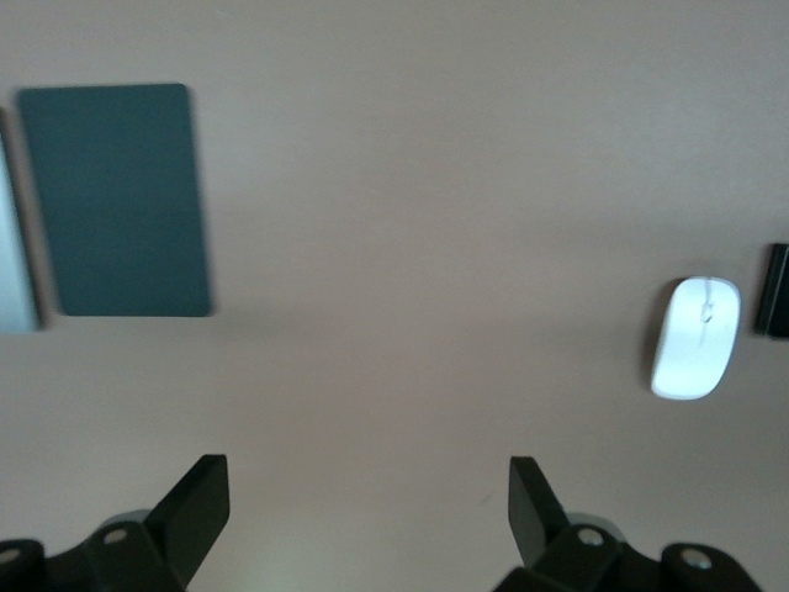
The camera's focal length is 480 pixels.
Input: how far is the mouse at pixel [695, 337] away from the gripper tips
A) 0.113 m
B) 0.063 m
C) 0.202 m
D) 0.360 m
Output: D)
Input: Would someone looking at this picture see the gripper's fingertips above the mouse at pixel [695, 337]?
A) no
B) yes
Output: A)
